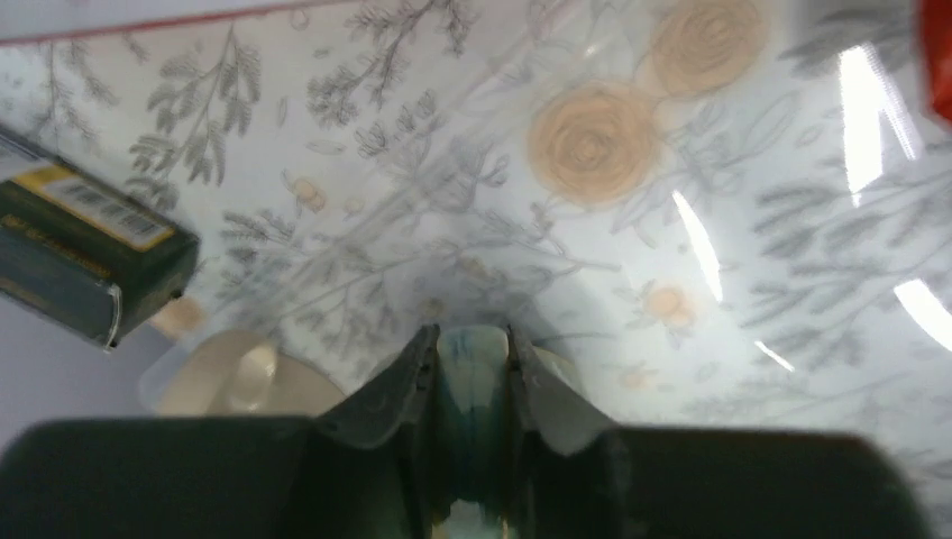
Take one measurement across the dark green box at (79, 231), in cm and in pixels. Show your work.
Physical size ≈ 5.7 cm
Endpoints: (36, 311), (105, 184)
Size in the image = √((105 − 36)² + (311 − 184)²) = 145 px
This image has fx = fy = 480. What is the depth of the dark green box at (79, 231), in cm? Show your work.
Depth = focal length × physical size / size in the image = 480 × 5.7 / 145 = 18.9 cm
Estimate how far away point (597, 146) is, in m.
0.150
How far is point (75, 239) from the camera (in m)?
0.180
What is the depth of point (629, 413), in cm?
21.5
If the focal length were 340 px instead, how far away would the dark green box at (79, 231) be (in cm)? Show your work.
Depth = focal length × physical size / size in the image = 340 × 5.7 / 145 = 13.4 cm
